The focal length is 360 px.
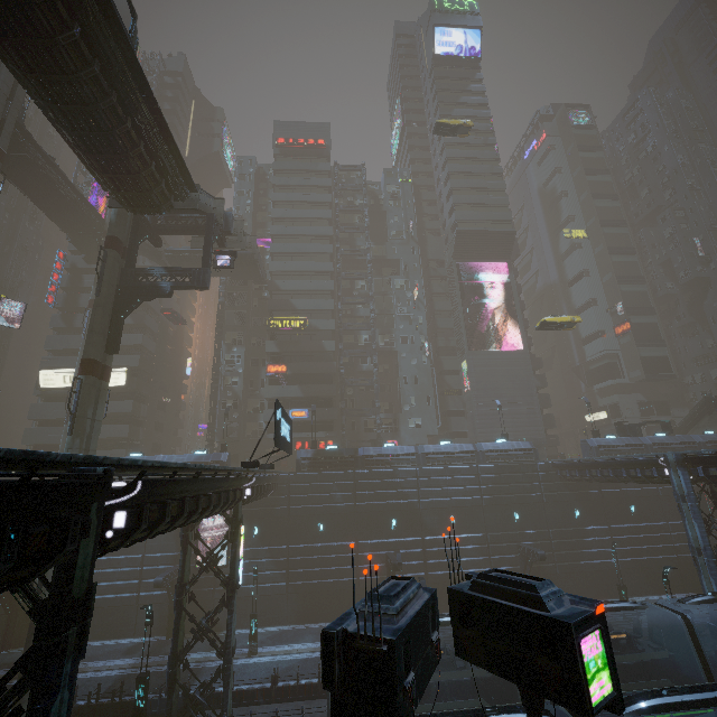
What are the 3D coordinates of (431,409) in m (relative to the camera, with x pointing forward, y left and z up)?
(48.94, -10.02, -6.96)

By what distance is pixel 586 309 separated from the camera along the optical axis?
66125 millimetres

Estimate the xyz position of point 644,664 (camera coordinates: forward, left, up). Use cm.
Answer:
(1722, -1375, -1472)

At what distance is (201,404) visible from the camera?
3091 inches

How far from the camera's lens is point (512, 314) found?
54938 mm

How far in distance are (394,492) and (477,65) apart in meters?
74.4

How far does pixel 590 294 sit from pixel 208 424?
6729 centimetres

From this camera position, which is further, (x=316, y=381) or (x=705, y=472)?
(x=316, y=381)

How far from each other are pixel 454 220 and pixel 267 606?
52.8 metres

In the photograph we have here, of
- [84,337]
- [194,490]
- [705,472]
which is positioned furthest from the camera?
[84,337]

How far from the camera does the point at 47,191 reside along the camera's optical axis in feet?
123

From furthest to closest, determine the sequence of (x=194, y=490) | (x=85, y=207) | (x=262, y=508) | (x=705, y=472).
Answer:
(x=85, y=207) → (x=262, y=508) → (x=705, y=472) → (x=194, y=490)

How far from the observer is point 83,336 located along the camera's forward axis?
38.0m

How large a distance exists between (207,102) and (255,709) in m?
84.5

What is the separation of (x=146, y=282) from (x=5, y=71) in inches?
885

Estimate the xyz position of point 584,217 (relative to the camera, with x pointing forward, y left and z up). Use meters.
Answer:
(70.06, -44.12, 27.48)

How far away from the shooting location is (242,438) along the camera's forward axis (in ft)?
150

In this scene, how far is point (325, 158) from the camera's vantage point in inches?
2263

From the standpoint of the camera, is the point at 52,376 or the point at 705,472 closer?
the point at 705,472

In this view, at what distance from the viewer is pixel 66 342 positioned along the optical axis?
46781mm

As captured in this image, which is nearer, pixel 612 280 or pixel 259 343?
pixel 259 343

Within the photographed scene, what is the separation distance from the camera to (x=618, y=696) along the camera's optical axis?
584 centimetres

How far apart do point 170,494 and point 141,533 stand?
1.40 meters
